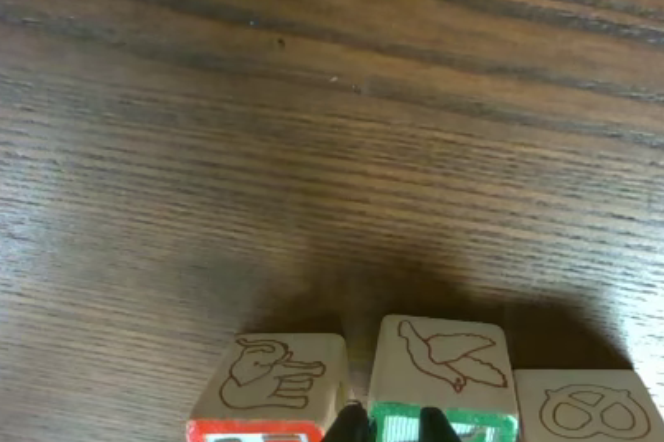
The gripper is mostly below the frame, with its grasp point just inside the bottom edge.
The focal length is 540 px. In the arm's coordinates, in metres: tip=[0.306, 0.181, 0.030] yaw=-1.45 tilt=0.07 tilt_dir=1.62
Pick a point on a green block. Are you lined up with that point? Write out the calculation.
Green block: pixel (440, 375)
Spot straight below the gripper: (393, 381)
Offset right in the picture ≈ 0.010 m
Offset up in the picture ≈ 0.000 m
Picture right, in the arm's axes = (cos(yaw), sin(yaw)) = (cos(-1.45), sin(-1.45)) = (0.121, -0.993)
Picture up, in the arm's axes = (-sin(yaw), cos(yaw)) = (0.993, 0.121)
Move = offset right × picture right + offset up × picture up = 0.010 × (0.121, -0.993) + 0.000 × (0.993, 0.121) = (0.001, -0.010) m
New position = tip + move = (0.306, 0.181) + (0.001, -0.010) = (0.307, 0.171) m
Length of the move = √(0.001² + (-0.010)²) = 0.010 m
Lined up (within 0.02 m)? 0.010 < 0.02, so yes
